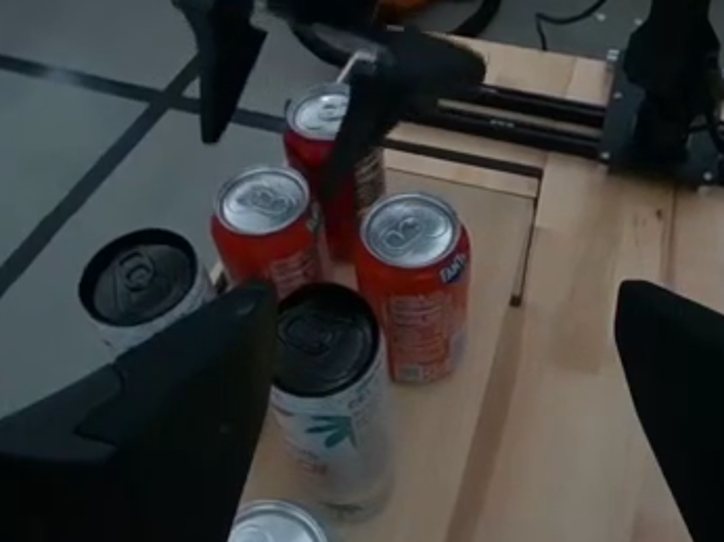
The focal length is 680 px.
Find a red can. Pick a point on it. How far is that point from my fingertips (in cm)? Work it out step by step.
Where the fingertips would meet: at (454, 315), depth ≈ 11.0 cm
Red can: at (268, 235), depth ≈ 35.3 cm
Ahead = object depth − fingertip depth = 35.3 − 11.0 = 24.3 cm
Right of the fingertips ≈ -7.4 cm
Down from the fingertips ≈ 0.1 cm
Total distance = √(ahead² + right² + down²) = √(24.3² + (-7.4)² + 0.1²) = 25.4 cm
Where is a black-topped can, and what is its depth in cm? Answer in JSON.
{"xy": [329, 392], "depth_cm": 26.8}
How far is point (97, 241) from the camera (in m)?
1.795
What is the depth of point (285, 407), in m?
0.278
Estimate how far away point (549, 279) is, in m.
0.661
